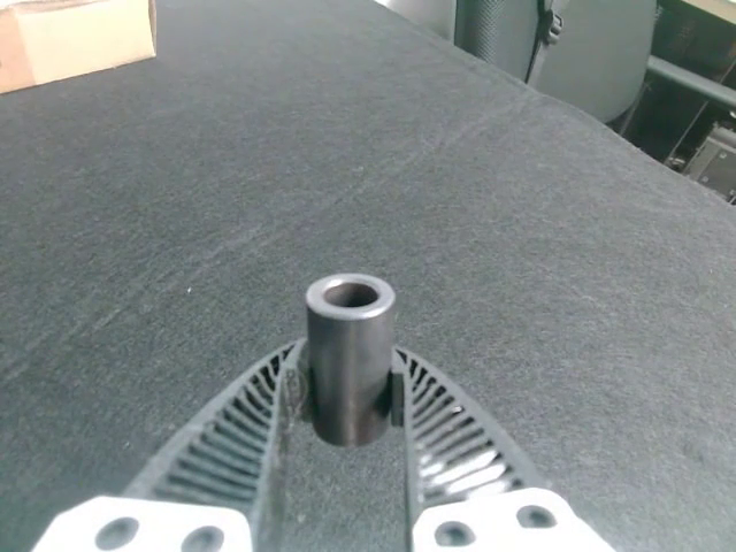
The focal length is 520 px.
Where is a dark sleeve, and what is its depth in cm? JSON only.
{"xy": [347, 334], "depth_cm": 11.2}
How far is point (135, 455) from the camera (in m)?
0.195
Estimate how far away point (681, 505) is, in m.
0.220
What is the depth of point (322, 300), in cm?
11.6
